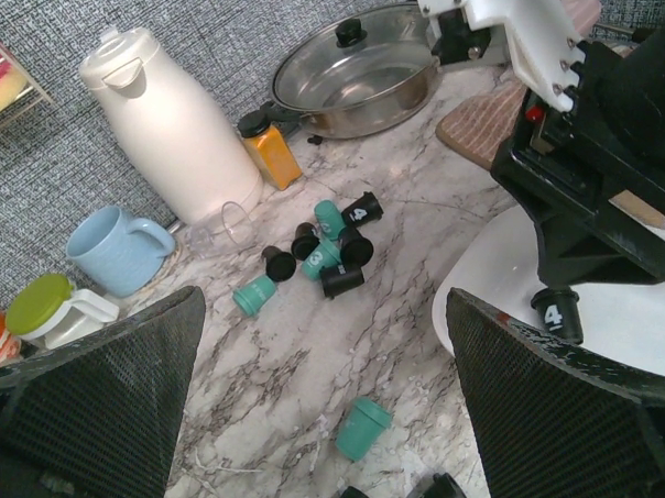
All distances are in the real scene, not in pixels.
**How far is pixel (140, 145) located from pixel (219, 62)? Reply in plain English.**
About 0.226 meters, straight-line.

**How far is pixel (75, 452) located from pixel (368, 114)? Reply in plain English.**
About 0.547 meters, straight-line.

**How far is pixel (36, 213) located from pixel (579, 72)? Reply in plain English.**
About 0.644 meters, straight-line.

